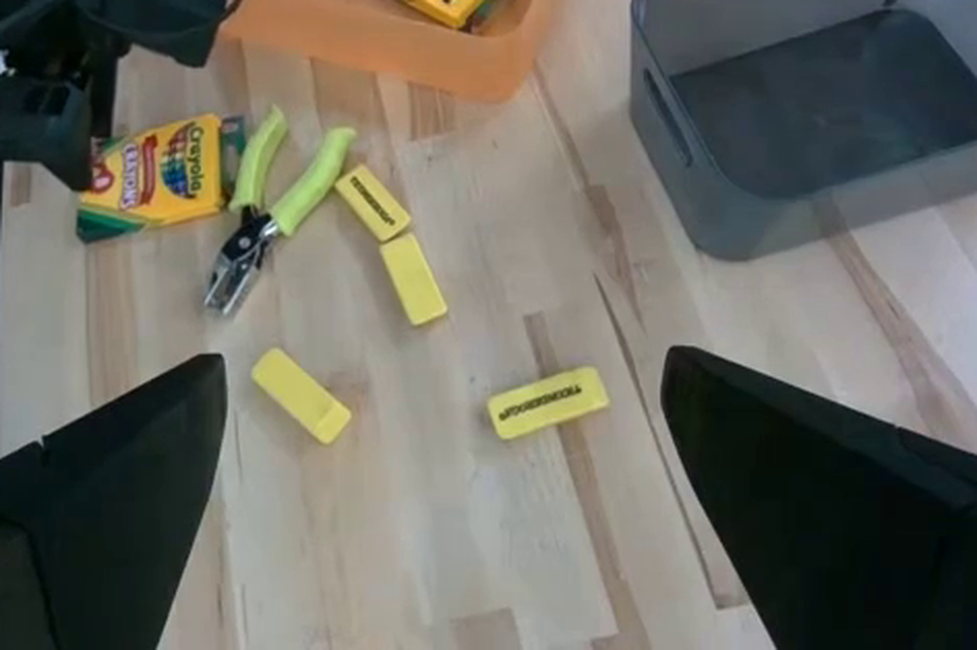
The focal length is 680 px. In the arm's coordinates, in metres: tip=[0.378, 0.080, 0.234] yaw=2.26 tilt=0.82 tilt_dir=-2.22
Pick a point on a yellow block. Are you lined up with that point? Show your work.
Yellow block: pixel (323, 415)
Going straight down, the gripper lands at: (543, 520)
Gap right in the image ≈ -0.107 m
Gap up in the image ≈ 0.052 m
Image right, in the arm's axes = (cos(yaw), sin(yaw)) = (cos(2.26), sin(2.26)) = (-0.636, 0.772)
Image up, in the arm's axes = (-sin(yaw), cos(yaw)) = (-0.772, -0.636)
Move = gap right × image right + gap up × image up = -0.107 × (-0.636, 0.772) + 0.052 × (-0.772, -0.636) = (0.028, -0.116) m
Target = tip + move = (0.378, 0.080) + (0.028, -0.116) = (0.406, -0.036) m
Distance to move = √(0.028² + (-0.116)²) = 0.119 m
Lined up (within 0.02 m)? 0.119 ≥ 0.02, so no
